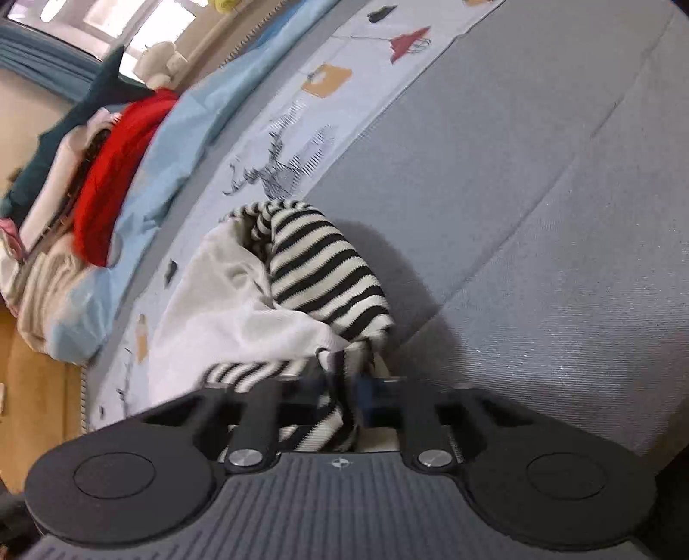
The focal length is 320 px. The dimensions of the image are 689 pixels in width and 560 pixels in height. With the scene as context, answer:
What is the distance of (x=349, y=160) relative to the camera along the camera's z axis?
0.302 meters

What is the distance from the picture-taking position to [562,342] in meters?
0.142

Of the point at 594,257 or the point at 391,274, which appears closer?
the point at 594,257

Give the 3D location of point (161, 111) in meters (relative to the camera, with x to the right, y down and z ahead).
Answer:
(-0.508, -0.498, 0.694)

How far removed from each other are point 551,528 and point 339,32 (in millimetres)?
647

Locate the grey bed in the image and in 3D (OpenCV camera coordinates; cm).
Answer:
[538, 207], at (12.2, -5.1, 16.9)

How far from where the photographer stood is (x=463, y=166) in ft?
0.706

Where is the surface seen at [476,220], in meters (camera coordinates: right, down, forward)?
(0.088, -0.046, 0.197)

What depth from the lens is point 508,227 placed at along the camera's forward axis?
0.180m

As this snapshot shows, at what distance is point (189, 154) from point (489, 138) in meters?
0.716

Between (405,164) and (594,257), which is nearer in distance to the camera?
(594,257)

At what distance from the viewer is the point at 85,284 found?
0.849 m

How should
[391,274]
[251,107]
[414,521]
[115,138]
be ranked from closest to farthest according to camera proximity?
[414,521], [391,274], [251,107], [115,138]

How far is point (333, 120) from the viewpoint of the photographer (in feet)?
1.142

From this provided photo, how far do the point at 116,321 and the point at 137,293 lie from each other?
234mm

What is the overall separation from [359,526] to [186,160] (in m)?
0.836

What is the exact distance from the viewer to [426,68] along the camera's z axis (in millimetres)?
273

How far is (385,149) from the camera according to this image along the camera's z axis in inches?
10.79
